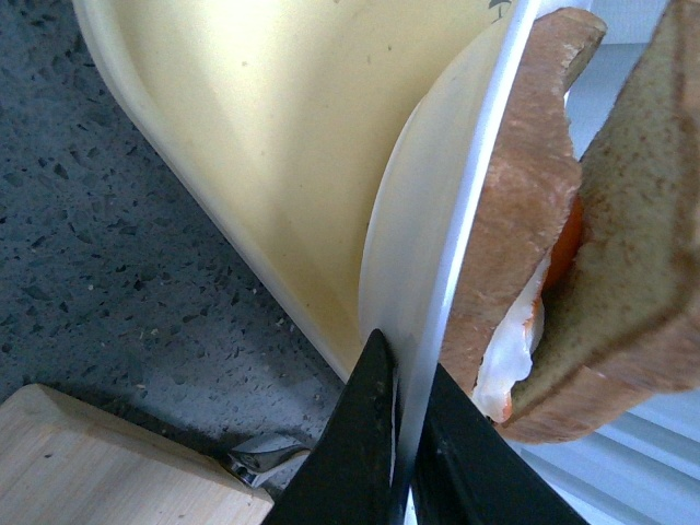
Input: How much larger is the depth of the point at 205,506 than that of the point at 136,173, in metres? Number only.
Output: 0.026
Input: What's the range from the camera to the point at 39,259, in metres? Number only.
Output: 0.079
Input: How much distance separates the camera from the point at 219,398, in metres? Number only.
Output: 0.126
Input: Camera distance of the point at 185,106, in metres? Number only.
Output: 0.088
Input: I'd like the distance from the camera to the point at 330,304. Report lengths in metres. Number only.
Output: 0.144
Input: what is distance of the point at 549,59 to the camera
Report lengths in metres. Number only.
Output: 0.095
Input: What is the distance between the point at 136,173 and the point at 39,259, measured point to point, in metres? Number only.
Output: 0.024
